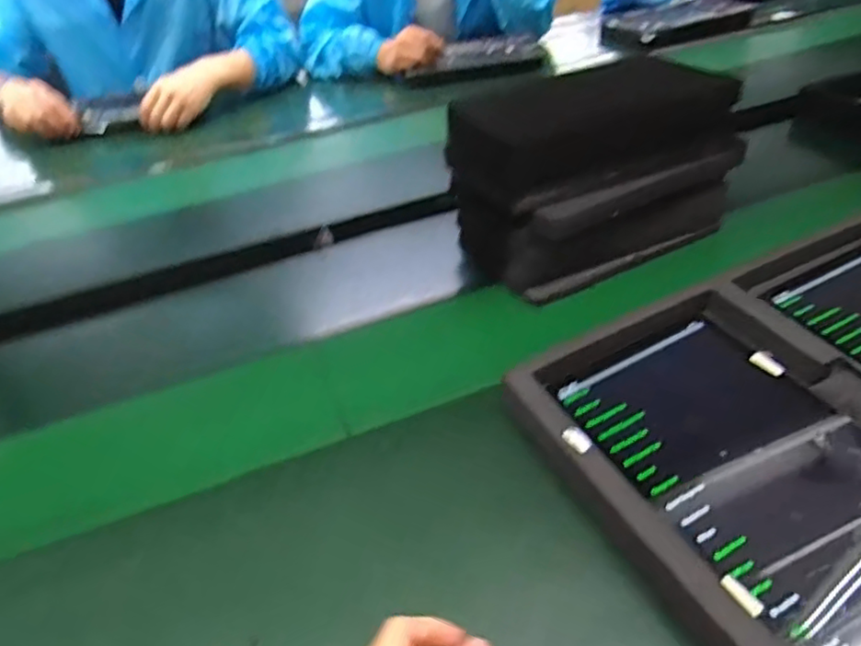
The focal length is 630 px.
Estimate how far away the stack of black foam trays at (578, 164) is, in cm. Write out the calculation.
Endpoints: (444, 155), (745, 155)
Physical size: about 30.5 cm
Apparent size = 745 - 444 = 301 px
Depth = focal length * physical size / apparent size = 630 * 30.5 / 301 = 63.8 cm
